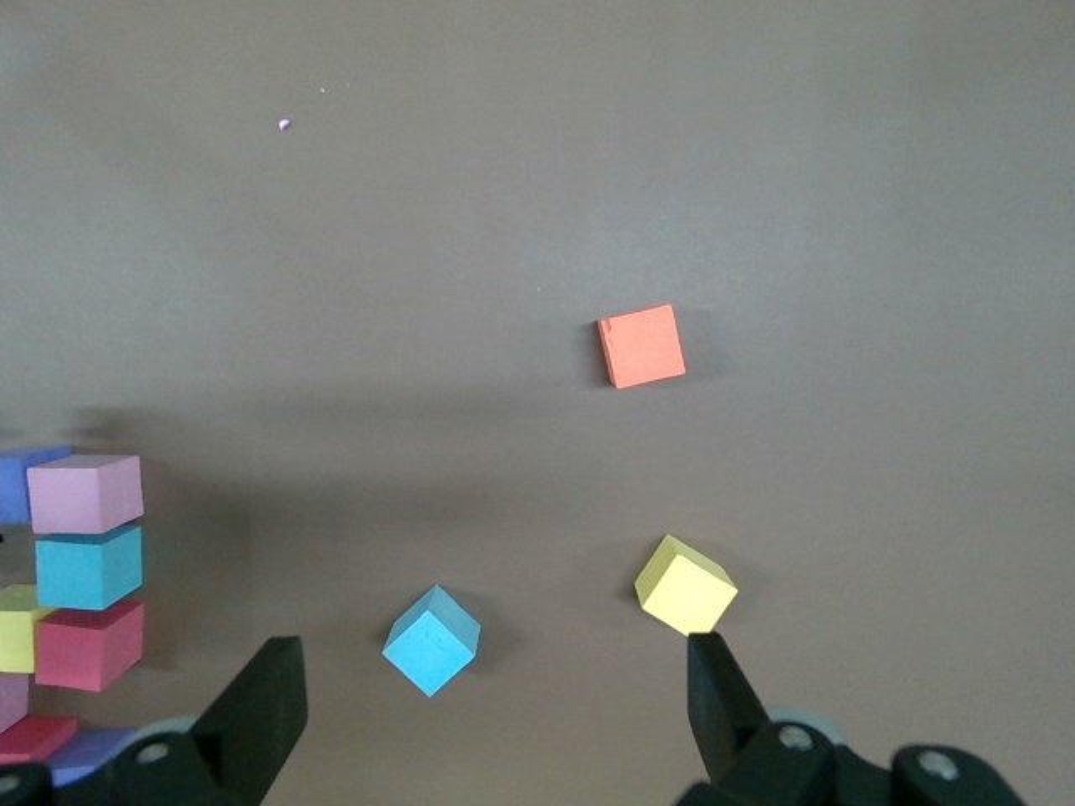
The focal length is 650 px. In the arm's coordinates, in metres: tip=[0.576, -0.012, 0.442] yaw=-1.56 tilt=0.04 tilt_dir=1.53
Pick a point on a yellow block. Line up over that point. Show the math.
Yellow block: pixel (681, 586)
Going straight down, the gripper lands at: (544, 414)
Gap right in the image ≈ 0.118 m
Gap up in the image ≈ -0.145 m
Image right, in the arm's axes = (cos(yaw), sin(yaw)) = (cos(-1.56), sin(-1.56)) = (0.011, -1.000)
Image up, in the arm's axes = (-sin(yaw), cos(yaw)) = (1.000, 0.011)
Move = gap right * image right + gap up * image up = 0.118 * (0.011, -1.000) + (-0.145) * (1.000, 0.011) = (-0.144, -0.120) m
Goal = tip + move = (0.576, -0.012) + (-0.144, -0.120) = (0.432, -0.132) m
Distance to move = sqrt((-0.144)^2 + (-0.120)^2) = 0.187 m
Lined up before moving (within 0.02 m)? 0.187 >= 0.02, so no
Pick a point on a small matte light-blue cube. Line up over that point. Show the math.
Small matte light-blue cube: pixel (430, 645)
Going straight down, the gripper lands at: (544, 414)
Gap right in the image ≈ -0.102 m
Gap up in the image ≈ -0.198 m
Image right, in the arm's axes = (cos(yaw), sin(yaw)) = (cos(-1.56), sin(-1.56)) = (0.011, -1.000)
Image up, in the arm's axes = (-sin(yaw), cos(yaw)) = (1.000, 0.011)
Move = gap right * image right + gap up * image up = -0.102 * (0.011, -1.000) + (-0.198) * (1.000, 0.011) = (-0.199, 0.100) m
Goal = tip + move = (0.576, -0.012) + (-0.199, 0.100) = (0.377, 0.088) m
Distance to move = sqrt((-0.199)^2 + 0.100^2) = 0.223 m
Lined up before moving (within 0.02 m)? 0.223 >= 0.02, so no
